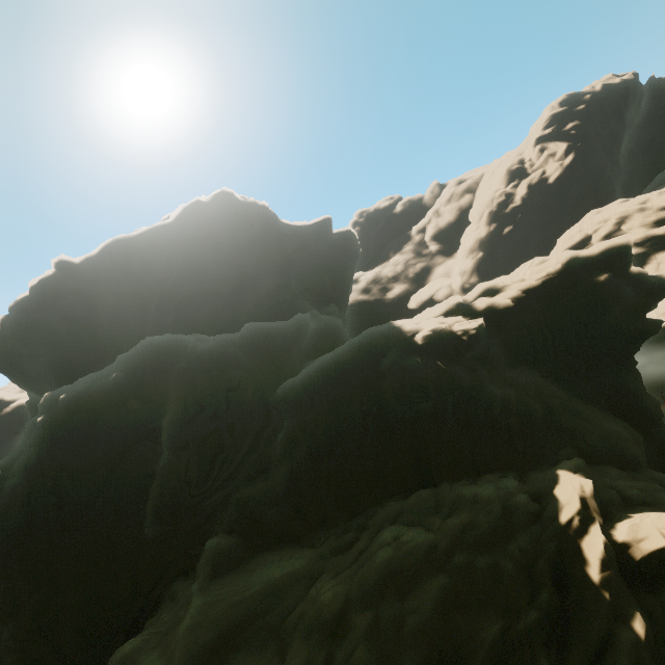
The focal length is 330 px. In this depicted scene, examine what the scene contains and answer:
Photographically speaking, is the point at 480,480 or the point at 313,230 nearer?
the point at 480,480

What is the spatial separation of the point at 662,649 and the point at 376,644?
809cm

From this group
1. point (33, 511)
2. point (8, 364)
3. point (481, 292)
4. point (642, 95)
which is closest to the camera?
point (33, 511)

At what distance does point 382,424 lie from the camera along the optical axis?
774 inches

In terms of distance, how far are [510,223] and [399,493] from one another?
6185 centimetres

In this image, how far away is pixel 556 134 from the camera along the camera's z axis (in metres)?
61.8

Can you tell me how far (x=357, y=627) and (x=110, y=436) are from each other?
631 inches

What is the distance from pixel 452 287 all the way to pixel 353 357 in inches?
2322

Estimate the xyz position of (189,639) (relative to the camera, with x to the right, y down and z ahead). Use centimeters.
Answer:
(-529, 1136, 1230)

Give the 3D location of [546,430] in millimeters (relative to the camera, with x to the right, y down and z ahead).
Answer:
(11088, 5099, 17266)

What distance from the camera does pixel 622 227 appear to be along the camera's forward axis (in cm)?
4078

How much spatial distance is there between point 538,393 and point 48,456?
27.2 metres

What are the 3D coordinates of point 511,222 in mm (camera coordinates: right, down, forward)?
(34096, -20853, 63250)

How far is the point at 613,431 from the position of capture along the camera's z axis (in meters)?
16.8

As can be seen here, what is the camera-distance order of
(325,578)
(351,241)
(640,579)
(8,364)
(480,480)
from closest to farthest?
(640,579)
(325,578)
(480,480)
(8,364)
(351,241)

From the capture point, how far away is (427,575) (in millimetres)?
11977

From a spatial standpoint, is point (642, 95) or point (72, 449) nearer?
point (72, 449)

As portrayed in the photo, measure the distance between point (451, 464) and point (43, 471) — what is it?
21422 millimetres

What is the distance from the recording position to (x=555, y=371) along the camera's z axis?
21.4 meters

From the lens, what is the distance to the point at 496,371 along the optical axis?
2070 cm

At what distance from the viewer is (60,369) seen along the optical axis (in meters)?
37.2

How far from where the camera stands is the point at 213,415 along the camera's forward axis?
19.8 m

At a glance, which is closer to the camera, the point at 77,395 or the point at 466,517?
the point at 466,517
